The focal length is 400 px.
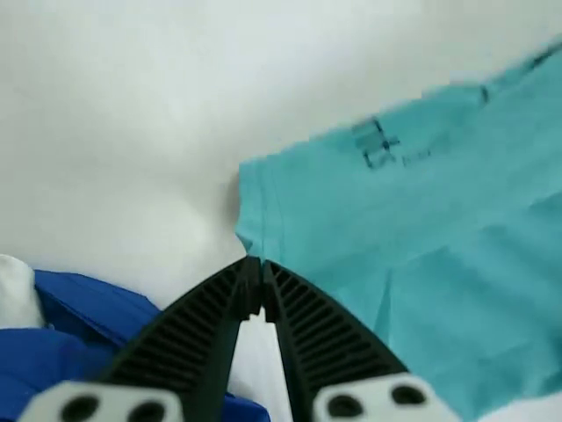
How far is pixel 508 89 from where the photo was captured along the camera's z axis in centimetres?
19.5

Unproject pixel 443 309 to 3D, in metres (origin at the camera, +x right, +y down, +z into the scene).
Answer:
(0.088, 0.054, 0.217)

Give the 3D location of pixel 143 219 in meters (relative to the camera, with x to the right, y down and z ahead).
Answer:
(-0.081, 0.006, 0.232)

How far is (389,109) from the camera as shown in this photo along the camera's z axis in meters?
0.21

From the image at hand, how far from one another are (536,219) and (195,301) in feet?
0.59

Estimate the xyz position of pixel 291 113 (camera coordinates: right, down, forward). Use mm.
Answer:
(6, -51, 212)

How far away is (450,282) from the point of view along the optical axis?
0.701 ft

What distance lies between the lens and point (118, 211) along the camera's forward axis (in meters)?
0.23

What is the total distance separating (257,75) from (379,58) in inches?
2.49

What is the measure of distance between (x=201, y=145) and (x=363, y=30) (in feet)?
0.34

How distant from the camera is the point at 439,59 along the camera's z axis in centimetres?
20.0

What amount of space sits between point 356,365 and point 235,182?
5.96 inches

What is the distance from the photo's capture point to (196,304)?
0.10 m

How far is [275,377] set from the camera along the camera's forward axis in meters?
0.25

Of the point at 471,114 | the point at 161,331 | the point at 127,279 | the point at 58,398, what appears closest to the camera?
the point at 58,398

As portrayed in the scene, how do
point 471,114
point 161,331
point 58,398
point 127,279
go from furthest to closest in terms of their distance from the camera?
1. point 127,279
2. point 471,114
3. point 161,331
4. point 58,398

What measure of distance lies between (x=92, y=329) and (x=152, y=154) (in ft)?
0.34

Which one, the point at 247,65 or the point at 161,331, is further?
the point at 247,65

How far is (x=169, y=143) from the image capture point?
0.22 metres

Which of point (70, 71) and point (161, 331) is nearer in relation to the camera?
point (161, 331)

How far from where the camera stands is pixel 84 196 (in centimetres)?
23.3

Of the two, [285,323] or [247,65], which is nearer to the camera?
[285,323]

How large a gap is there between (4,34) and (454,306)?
29.0cm
